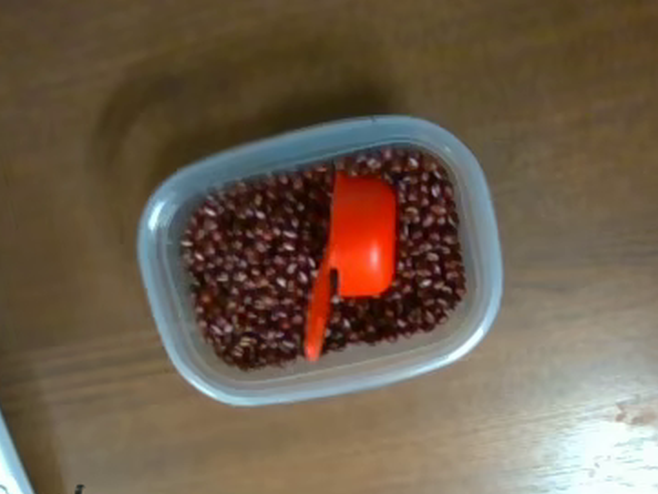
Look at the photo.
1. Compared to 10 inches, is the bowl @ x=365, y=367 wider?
no
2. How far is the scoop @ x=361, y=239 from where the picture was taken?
Roughly 10.6 inches.
